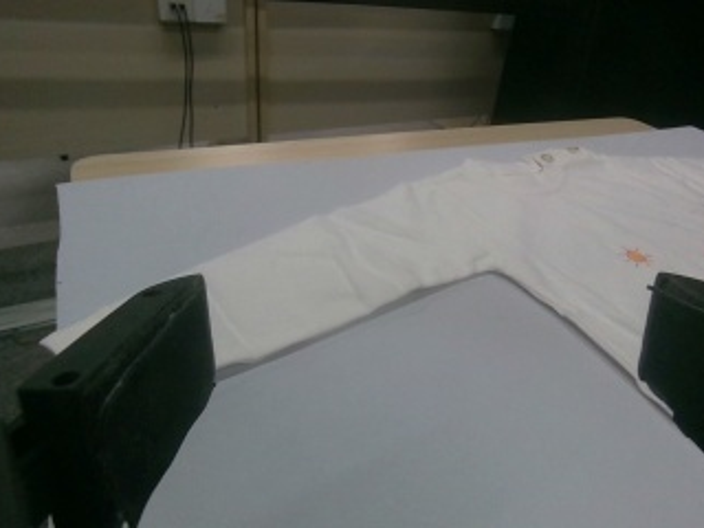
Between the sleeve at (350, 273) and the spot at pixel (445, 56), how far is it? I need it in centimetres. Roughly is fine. About 160 centimetres.
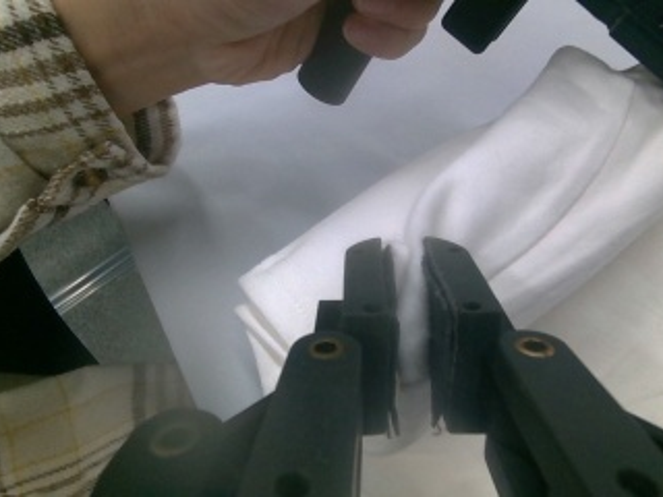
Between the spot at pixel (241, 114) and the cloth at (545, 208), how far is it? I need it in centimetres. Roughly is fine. About 27 centimetres.
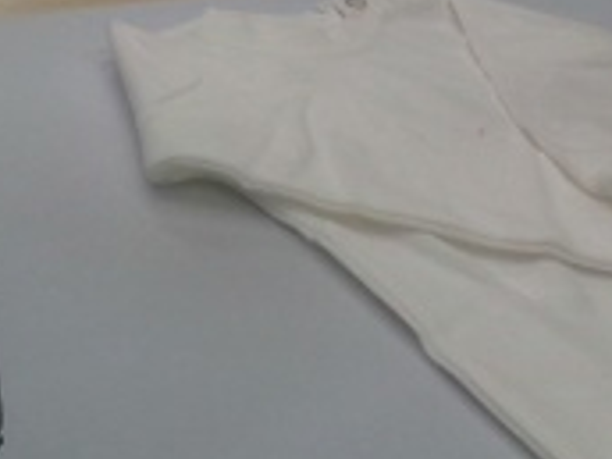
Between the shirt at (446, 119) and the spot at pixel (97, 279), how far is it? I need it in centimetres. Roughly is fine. About 19 centimetres.
